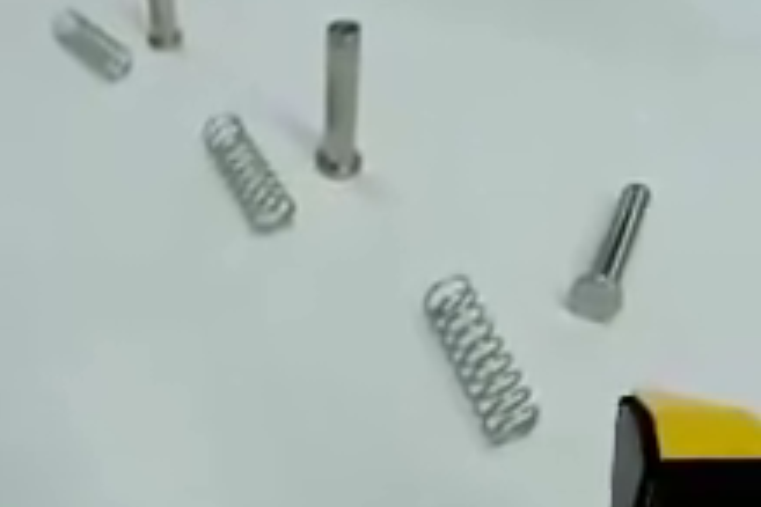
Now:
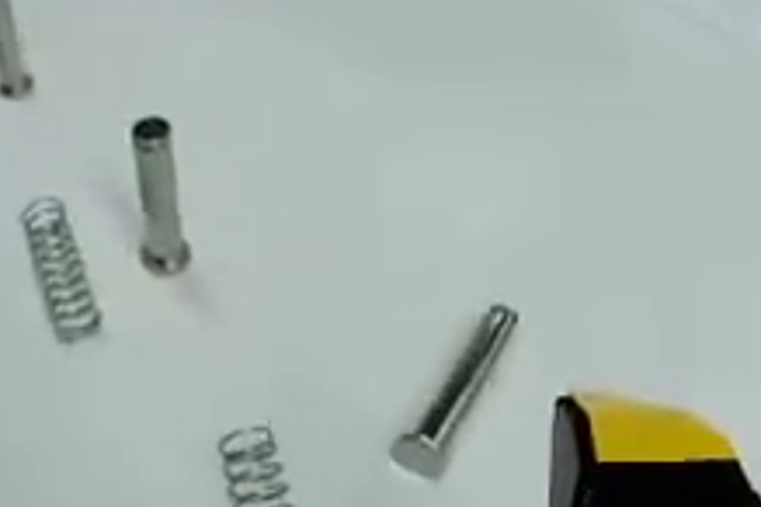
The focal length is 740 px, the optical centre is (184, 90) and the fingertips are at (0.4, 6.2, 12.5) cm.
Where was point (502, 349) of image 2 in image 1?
[641, 215]
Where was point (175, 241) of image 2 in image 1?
[348, 149]
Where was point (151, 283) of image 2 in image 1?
[329, 185]
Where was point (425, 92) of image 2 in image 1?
[534, 41]
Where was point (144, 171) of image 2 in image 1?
[333, 70]
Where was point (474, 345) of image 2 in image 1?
[619, 213]
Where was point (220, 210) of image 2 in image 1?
[380, 128]
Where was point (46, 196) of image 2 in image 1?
[224, 114]
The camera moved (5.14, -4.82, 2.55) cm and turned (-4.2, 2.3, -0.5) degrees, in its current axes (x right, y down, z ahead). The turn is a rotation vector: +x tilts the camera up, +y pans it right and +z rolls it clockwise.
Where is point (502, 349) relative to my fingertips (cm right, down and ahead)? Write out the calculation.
In image 1: (641, 215)
Lens distortion: large, but it has little effect on this depth
With the camera's turn undone = (641, 215) rotated by (4.2, -2.3, 0.5) degrees = (596, 161)
Parallax in y = 161 - 349 = -188 px
Pixels from centre = 161 - 90 = 71 px
Depth = (focal length * move down - pixels from centre * move ahead) / parallax = (740 * (-4.82) - 71 * 2.55) / (-188) = (-3566.8 - 181.05) / (-188) = -3747.85 / (-188) = 19.9 cm
Right of the camera ~ 9.6 cm
Down from the camera ~ 7.9 cm
From the fingertips = (right, down, depth) - fingertips = (9.6, 7.9, 19.9) - (0.4, 6.2, 12.5) = (9.2, 1.7, 7.4) cm
Between the fingers? no
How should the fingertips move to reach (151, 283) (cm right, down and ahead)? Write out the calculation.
In image 1: (329, 185)
Lens distortion: small
With the camera's turn undone = (329, 185) rotated by (4.2, -2.3, 0.5) degrees = (297, 131)
Parallax in y = 131 - 283 = -152 px
Pixels from centre = 131 - 90 = 41 px
Depth = (focal length * move down - pixels from centre * move ahead) / parallax = (740 * (-4.82) - 41 * 2.55) / (-152) = (-3566.8 - 104.55) / (-152) = -3671.35 / (-152) = 24.2 cm
Right of the camera ~ -1.1 cm
Down from the camera ~ 6.5 cm
From the fingertips = (right, down, depth) - fingertips = (-1.1, 6.5, 24.2) - (0.4, 6.2, 12.5) = (-1.5, 0.3, 11.7) cm
Between the fingers? no
